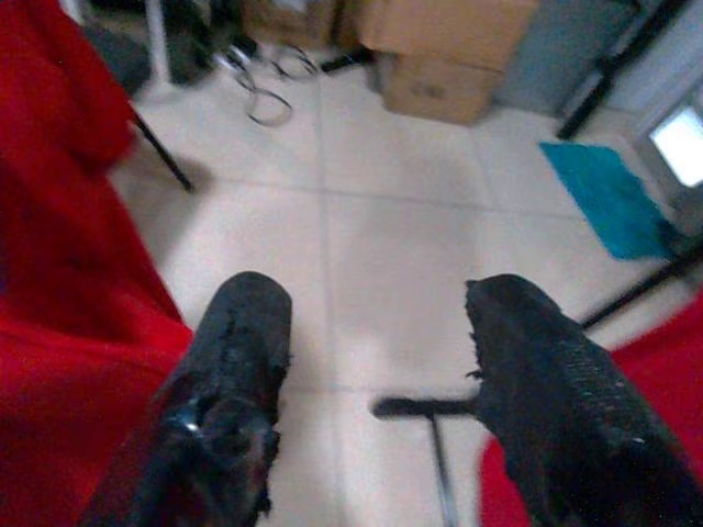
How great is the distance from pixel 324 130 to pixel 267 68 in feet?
1.049

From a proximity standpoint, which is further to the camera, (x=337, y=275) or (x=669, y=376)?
(x=337, y=275)

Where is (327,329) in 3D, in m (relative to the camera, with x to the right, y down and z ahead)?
(-0.048, 0.150, 0.932)

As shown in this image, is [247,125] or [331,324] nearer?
[331,324]

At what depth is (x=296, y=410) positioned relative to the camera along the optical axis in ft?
2.731

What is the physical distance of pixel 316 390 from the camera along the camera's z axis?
2.820 ft

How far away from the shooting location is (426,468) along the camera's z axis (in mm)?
817

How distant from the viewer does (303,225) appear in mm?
1055

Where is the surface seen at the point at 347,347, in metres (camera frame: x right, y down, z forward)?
(-0.007, 0.185, 0.920)

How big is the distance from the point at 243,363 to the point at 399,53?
51.01 inches

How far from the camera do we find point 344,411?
33.37 inches

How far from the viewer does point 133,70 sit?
30.58 inches

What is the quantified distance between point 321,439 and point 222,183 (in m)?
0.640

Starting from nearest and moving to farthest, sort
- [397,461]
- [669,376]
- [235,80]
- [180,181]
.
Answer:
[669,376] < [397,461] < [180,181] < [235,80]

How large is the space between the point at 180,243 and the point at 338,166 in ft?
1.492

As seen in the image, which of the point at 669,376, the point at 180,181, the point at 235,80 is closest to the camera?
the point at 669,376

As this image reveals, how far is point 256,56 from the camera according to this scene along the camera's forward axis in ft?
4.415

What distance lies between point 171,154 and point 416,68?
0.707m

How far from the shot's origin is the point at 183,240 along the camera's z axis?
0.976m

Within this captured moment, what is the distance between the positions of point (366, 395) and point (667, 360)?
52.8 cm

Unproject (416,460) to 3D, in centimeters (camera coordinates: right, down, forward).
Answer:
(12.3, 37.7, 82.3)

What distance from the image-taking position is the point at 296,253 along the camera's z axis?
1.011 m

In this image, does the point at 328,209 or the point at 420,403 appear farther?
the point at 328,209
